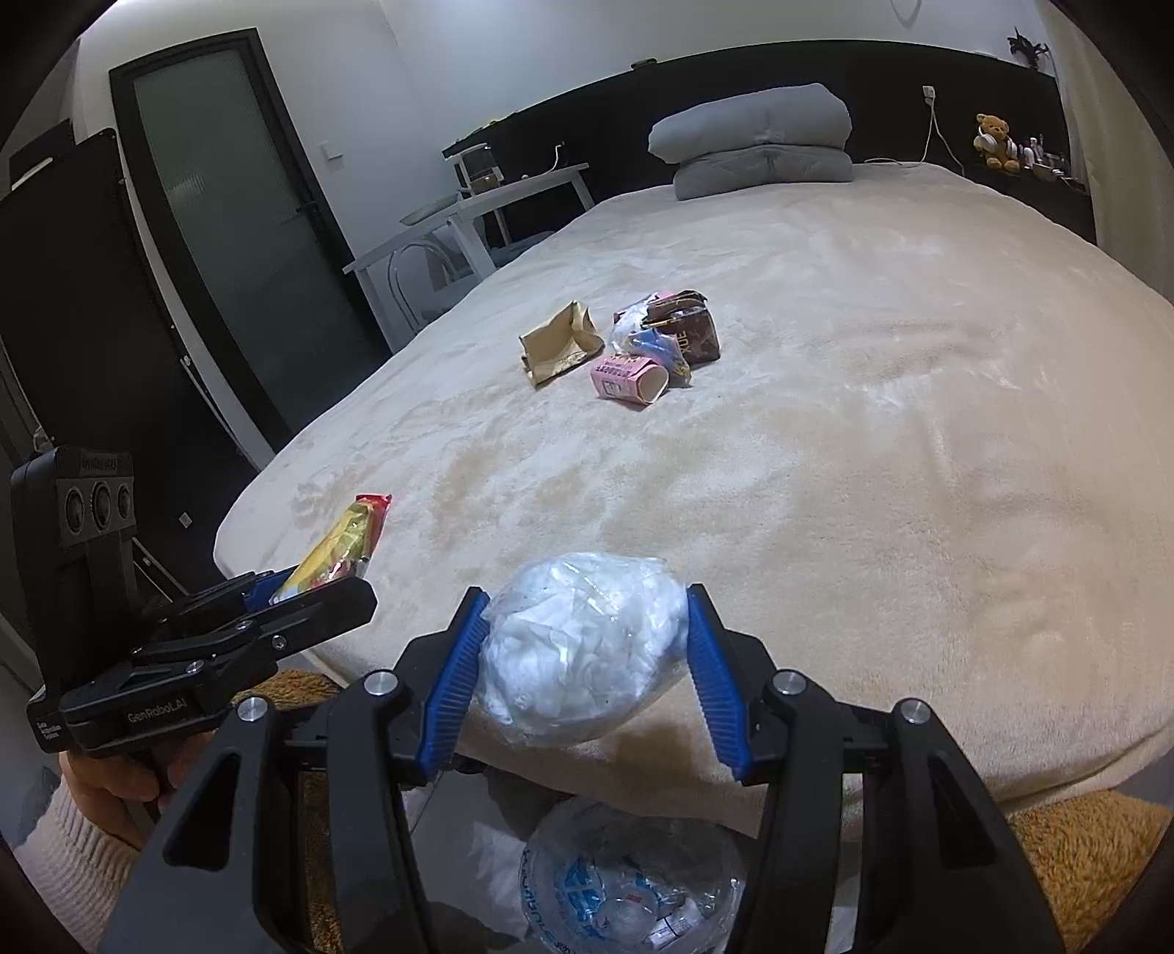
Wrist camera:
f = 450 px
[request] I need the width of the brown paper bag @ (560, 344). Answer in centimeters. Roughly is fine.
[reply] 5 centimeters
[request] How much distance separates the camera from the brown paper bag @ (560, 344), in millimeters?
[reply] 421 millimeters
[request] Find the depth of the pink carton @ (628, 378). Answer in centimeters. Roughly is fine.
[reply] 32 centimeters
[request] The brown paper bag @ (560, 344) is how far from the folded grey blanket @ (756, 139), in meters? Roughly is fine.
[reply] 1.25 meters
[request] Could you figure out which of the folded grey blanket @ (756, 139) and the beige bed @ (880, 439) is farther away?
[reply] The folded grey blanket
